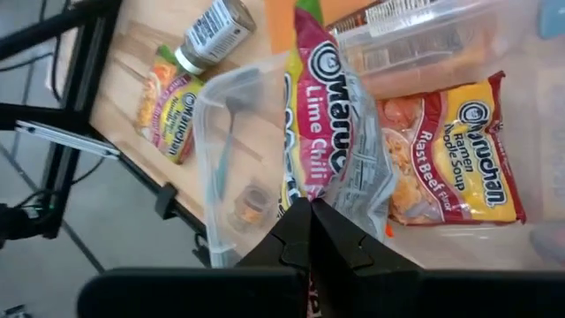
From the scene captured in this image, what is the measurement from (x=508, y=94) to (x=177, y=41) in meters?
0.428

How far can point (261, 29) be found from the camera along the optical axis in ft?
1.225

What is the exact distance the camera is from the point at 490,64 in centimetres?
26.4

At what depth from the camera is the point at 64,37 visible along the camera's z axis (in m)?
0.548

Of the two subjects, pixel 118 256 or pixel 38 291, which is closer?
pixel 118 256

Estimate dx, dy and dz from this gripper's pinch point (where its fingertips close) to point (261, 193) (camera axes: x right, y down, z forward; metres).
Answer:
(-0.038, 0.026, 0.271)

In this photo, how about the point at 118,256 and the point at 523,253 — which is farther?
the point at 118,256

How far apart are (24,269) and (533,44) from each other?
358.3cm

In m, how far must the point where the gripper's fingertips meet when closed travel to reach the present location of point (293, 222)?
0.028

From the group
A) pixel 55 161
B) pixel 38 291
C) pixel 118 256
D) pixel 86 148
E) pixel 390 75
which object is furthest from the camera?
pixel 38 291

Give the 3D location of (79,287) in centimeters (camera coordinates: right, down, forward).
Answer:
(-154.2, 97.7, 216.3)

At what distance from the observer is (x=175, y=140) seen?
414 mm

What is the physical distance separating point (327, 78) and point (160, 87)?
1.173 ft

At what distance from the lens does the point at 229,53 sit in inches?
15.71

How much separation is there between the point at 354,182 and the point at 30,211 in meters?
0.742

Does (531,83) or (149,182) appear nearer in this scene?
(531,83)

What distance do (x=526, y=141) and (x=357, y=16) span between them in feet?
0.653

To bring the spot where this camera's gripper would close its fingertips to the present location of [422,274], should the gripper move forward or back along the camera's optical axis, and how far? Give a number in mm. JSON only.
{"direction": "back", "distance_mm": 74}

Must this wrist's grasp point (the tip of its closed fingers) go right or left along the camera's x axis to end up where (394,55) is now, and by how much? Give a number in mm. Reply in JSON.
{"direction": "right", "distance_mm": 104}

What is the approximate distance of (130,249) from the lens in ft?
6.101

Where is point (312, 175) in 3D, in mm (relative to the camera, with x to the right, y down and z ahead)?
(11, 6, 108)

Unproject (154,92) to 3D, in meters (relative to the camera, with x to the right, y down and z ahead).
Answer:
(-0.184, -0.097, 0.412)

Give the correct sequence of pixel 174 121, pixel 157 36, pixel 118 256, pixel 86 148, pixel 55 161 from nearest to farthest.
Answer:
1. pixel 174 121
2. pixel 157 36
3. pixel 86 148
4. pixel 55 161
5. pixel 118 256

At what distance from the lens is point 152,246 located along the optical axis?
175.9 centimetres

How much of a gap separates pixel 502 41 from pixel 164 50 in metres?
0.402

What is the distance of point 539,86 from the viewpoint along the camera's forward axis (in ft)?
0.818

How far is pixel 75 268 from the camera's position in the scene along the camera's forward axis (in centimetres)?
217.5
